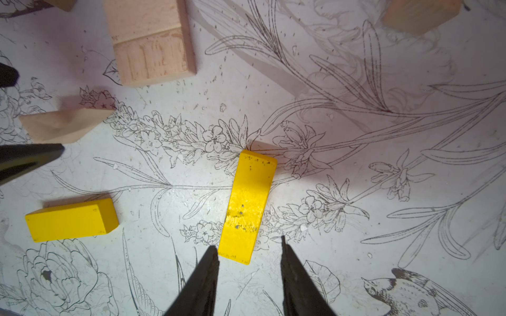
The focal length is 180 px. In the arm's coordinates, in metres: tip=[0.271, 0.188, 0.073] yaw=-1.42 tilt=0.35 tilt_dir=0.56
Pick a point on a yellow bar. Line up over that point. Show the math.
Yellow bar: at (247, 205)
Spot straight below the gripper: (259, 211)
Error right in the picture ≈ -0.009 m
Error up in the picture ≈ 0.004 m
Picture right, in the arm's axes = (cos(yaw), sin(yaw)) = (cos(-1.42), sin(-1.42)) = (0.150, -0.989)
Picture up, in the arm's axes = (-sin(yaw), cos(yaw)) = (0.989, 0.150)
Move = error right * picture right + error up * picture up = -0.009 * (0.150, -0.989) + 0.004 * (0.989, 0.150) = (0.003, 0.010) m
Target = tip + move = (0.271, 0.188) + (0.003, 0.010) = (0.274, 0.198) m
Distance to move = sqrt(0.003^2 + 0.010^2) = 0.010 m
Lined up already (within 0.02 m)? 0.010 < 0.02, so yes
